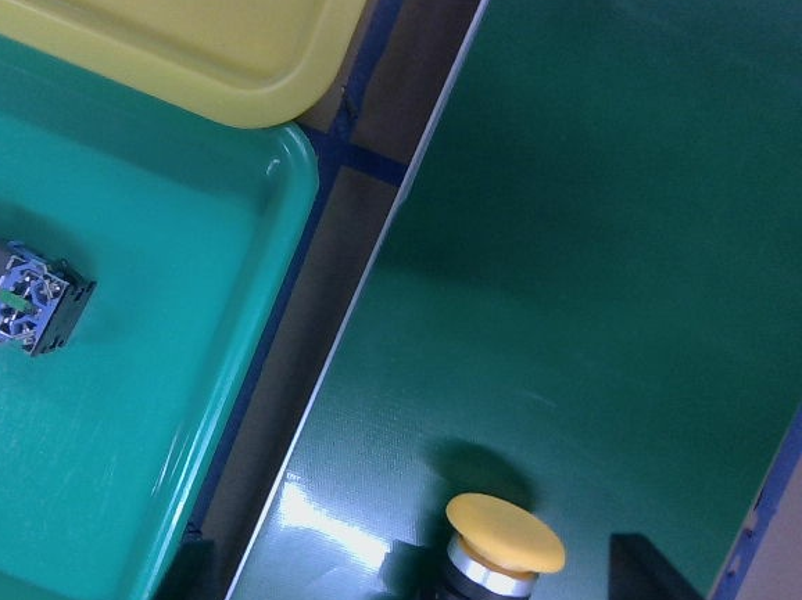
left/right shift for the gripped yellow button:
right 33 millimetres
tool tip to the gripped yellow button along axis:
38 millimetres
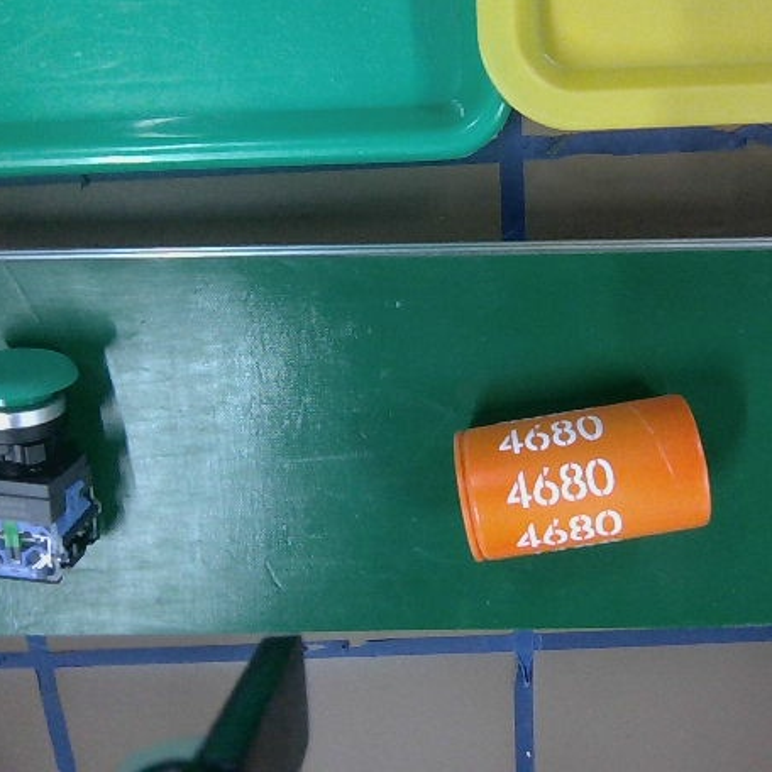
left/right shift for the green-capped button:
left 171 millimetres
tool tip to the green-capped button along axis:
109 millimetres
